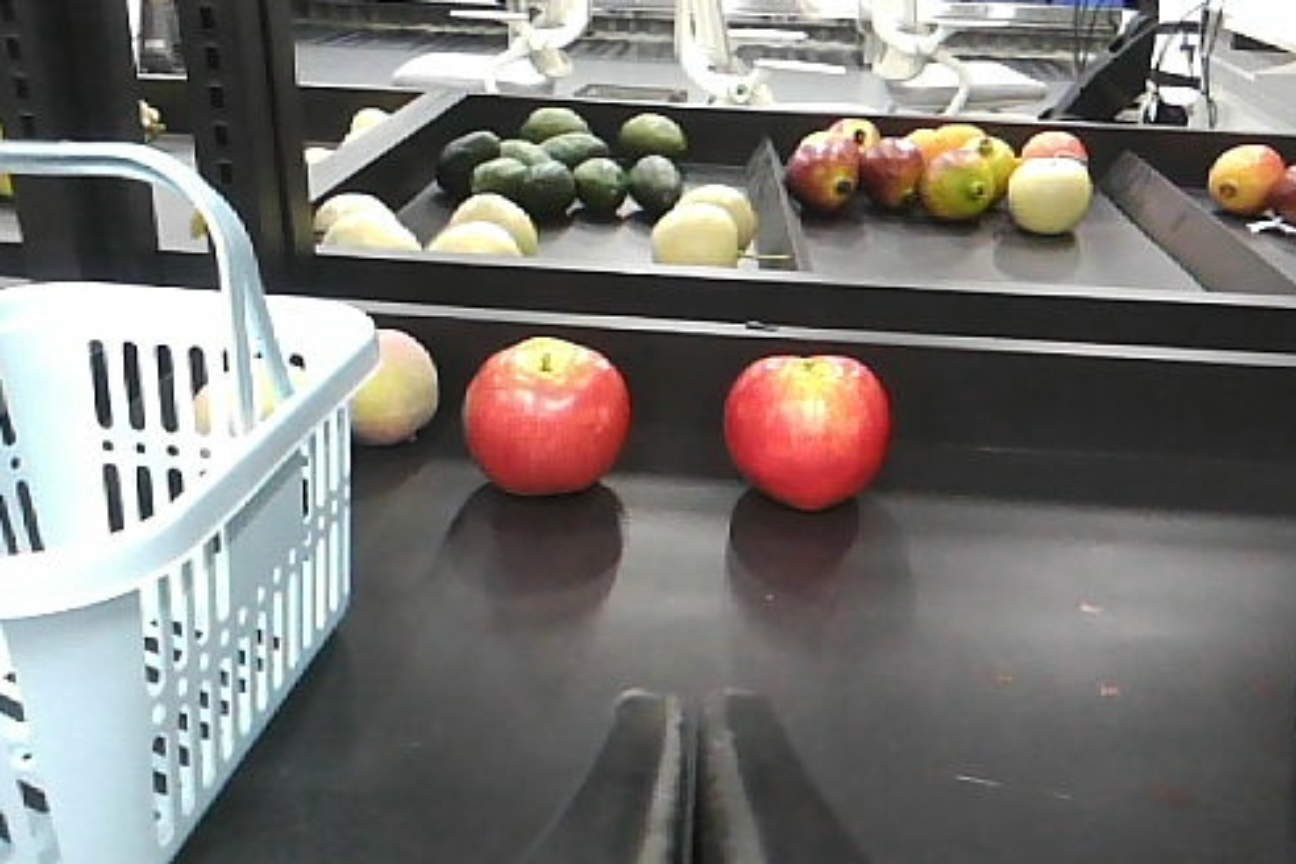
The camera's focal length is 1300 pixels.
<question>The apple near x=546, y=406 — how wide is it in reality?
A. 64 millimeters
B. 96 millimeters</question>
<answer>B</answer>
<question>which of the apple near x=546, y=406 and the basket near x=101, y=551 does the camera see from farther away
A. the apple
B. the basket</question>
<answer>A</answer>
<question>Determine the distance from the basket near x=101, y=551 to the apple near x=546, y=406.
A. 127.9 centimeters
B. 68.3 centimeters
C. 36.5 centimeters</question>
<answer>C</answer>
